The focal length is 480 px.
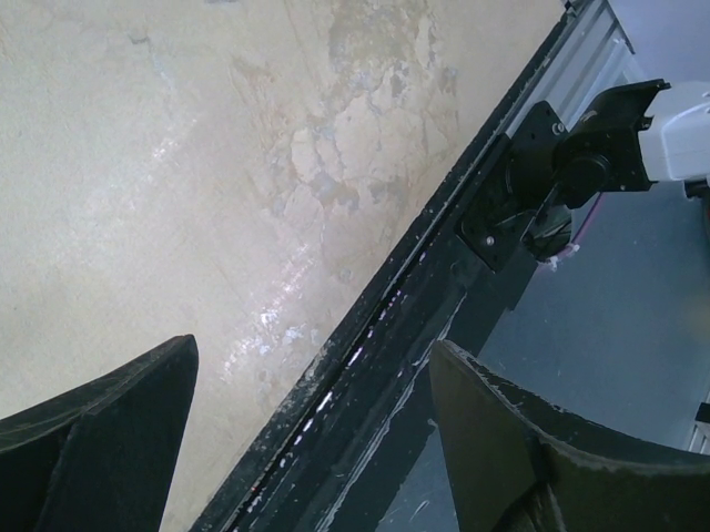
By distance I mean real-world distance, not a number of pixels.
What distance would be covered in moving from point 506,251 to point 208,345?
312mm

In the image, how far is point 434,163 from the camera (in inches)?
18.37

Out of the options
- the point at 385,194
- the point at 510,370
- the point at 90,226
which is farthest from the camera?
the point at 510,370

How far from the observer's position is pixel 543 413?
0.089 m

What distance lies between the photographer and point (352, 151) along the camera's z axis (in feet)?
1.372

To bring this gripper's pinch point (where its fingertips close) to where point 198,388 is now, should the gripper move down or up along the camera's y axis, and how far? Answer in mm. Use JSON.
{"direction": "down", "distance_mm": 64}

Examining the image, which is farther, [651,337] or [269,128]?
[651,337]

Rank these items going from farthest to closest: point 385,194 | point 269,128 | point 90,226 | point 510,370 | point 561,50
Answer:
point 561,50 > point 510,370 > point 385,194 > point 269,128 > point 90,226

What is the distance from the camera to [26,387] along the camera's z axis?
0.942 ft

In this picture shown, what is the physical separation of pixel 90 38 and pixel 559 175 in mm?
382

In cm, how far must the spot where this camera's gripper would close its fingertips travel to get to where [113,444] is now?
6.8

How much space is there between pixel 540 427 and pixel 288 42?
383 millimetres

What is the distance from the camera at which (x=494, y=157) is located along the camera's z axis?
0.504m

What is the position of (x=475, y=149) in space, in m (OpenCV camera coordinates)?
(0.123, -0.120, 0.495)

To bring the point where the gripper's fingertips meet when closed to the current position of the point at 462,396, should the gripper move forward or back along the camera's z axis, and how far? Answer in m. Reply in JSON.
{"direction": "back", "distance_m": 0.036}

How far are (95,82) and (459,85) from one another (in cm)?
33.5

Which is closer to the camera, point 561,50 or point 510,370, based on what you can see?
point 510,370

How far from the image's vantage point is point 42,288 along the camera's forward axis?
0.294 meters

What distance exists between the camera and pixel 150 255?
32.8cm

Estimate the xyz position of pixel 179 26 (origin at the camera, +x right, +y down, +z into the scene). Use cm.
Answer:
(-12.9, -17.6, 34.4)

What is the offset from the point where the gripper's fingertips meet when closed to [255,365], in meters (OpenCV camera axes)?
(-0.064, 0.051, 0.218)

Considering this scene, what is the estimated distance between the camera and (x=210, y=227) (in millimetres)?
351

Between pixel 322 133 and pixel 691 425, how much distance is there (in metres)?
0.666

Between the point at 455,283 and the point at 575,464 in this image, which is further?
the point at 455,283

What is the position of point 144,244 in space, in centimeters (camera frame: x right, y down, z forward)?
(-14.6, -1.5, 32.6)

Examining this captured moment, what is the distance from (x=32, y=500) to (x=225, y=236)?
30.1cm

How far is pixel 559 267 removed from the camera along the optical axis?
54.8 cm
